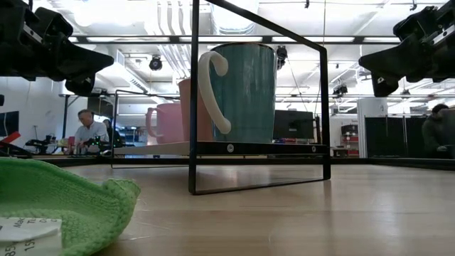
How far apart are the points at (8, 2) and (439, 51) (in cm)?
68.2
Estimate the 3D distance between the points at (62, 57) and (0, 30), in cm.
7.8
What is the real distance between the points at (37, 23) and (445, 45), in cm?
58.1
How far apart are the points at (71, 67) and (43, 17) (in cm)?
9.9
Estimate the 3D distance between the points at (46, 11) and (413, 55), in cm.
58.1
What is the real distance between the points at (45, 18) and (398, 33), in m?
0.602
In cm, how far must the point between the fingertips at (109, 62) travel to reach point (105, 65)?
0.9
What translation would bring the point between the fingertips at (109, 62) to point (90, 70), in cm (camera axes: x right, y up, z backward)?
-3.1, -1.4, 0.2
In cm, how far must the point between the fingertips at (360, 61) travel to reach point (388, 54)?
4.1
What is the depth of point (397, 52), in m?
0.373
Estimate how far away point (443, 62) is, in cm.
35.8
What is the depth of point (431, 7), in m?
0.360
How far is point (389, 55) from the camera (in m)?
0.373
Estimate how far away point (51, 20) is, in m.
0.372
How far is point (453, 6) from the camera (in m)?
0.301
